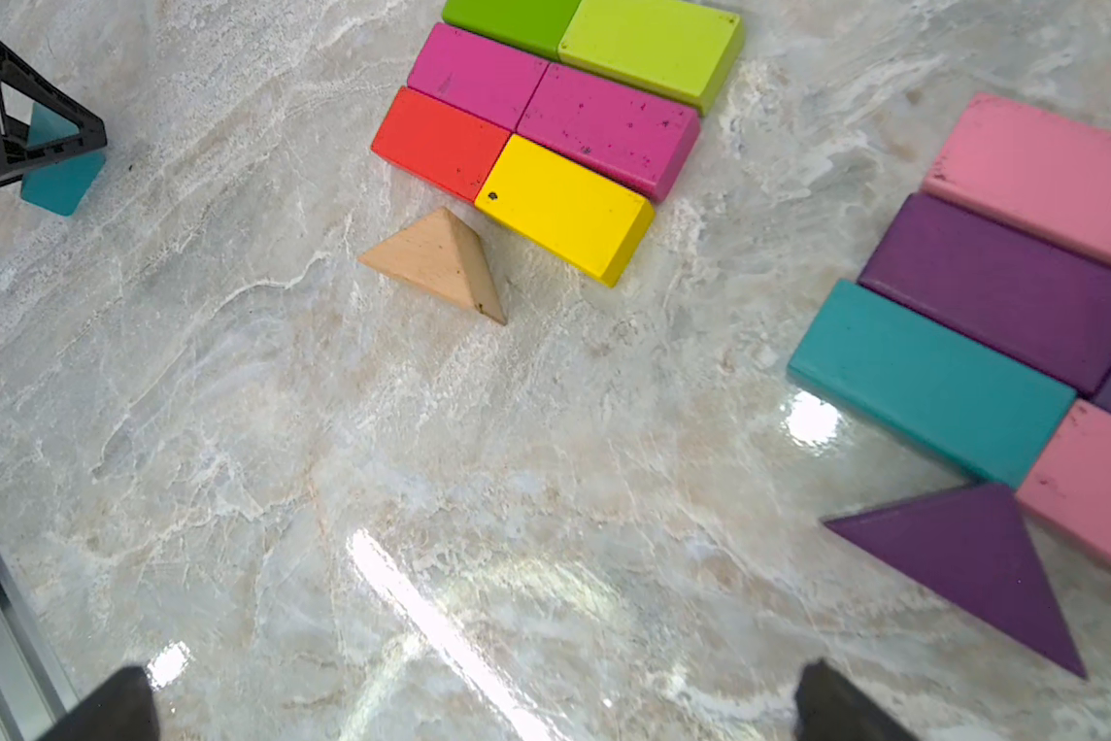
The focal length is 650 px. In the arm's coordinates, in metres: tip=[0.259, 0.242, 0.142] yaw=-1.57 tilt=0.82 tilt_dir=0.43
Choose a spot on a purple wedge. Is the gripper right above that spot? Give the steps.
Purple wedge: at (975, 561)
Spot straight below the gripper: (655, 602)
Error right in the image ≈ 0.083 m
Error up in the image ≈ 0.015 m
Image right, in the arm's axes = (cos(yaw), sin(yaw)) = (cos(-1.57), sin(-1.57)) = (0.001, -1.000)
Image up, in the arm's axes = (-sin(yaw), cos(yaw)) = (1.000, 0.001)
Move = error right · image right + error up · image up = 0.083 · (0.001, -1.000) + 0.015 · (1.000, 0.001) = (0.015, -0.083) m
Target = tip + move = (0.259, 0.242) + (0.015, -0.083) = (0.274, 0.159) m
Length of the move = √(0.015² + (-0.083)²) = 0.084 m
Lined up (within 0.02 m)? 0.084 ≥ 0.02, so no
